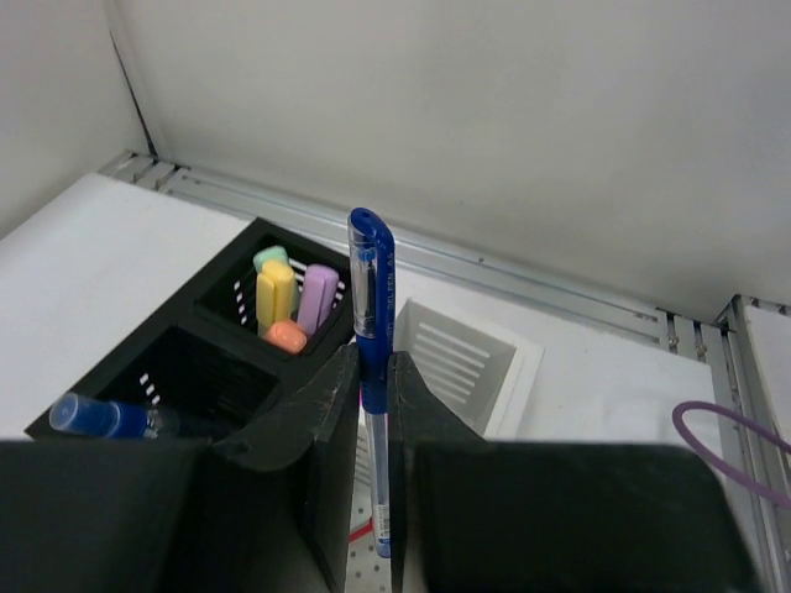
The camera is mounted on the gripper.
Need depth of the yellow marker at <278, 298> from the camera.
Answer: Approximately 303 millimeters.
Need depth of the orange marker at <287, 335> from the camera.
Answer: Approximately 275 millimeters.
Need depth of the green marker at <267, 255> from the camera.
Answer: Approximately 320 millimeters.
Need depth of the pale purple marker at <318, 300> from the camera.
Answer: Approximately 316 millimeters.
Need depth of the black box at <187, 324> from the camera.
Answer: Approximately 277 millimeters.
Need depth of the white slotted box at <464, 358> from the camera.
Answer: Approximately 323 millimeters.
